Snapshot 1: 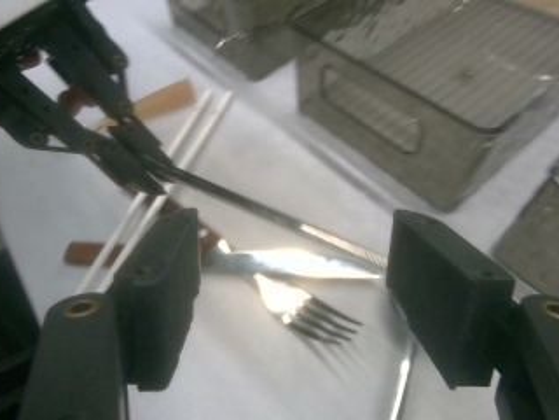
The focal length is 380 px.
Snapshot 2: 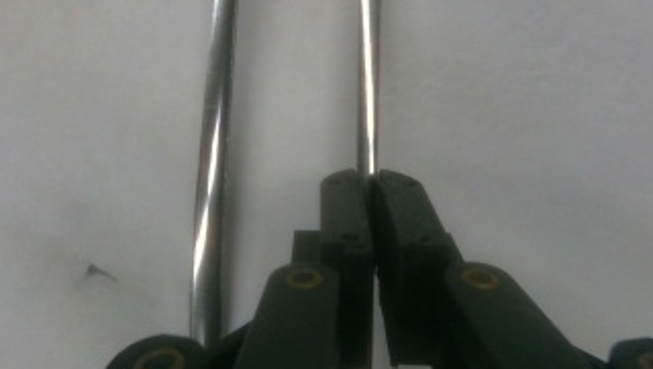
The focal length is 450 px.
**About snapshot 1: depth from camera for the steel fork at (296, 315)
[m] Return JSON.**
{"estimate_m": 0.222}

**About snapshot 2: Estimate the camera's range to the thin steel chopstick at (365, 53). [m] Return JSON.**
{"estimate_m": 0.119}

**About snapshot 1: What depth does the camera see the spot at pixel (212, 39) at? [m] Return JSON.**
{"estimate_m": 0.358}

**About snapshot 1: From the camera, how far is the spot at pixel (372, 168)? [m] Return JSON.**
{"estimate_m": 0.282}

